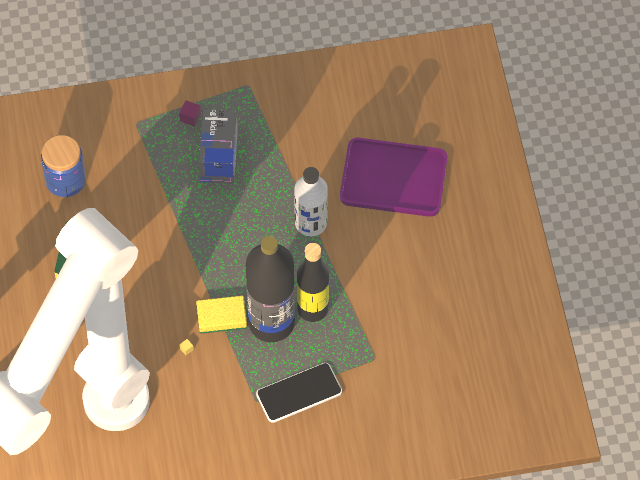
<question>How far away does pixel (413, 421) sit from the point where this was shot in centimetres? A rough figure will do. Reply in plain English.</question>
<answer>It's 476cm away.</answer>
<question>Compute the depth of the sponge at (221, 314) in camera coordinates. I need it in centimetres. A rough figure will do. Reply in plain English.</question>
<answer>484cm, roughly.</answer>
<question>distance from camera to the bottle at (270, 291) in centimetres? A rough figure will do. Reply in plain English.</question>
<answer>Maybe 466cm.</answer>
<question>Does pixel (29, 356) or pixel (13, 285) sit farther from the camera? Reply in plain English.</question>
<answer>Looks like pixel (13, 285).</answer>
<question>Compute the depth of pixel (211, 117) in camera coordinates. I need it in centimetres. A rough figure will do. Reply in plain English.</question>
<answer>I'd say 499cm.</answer>
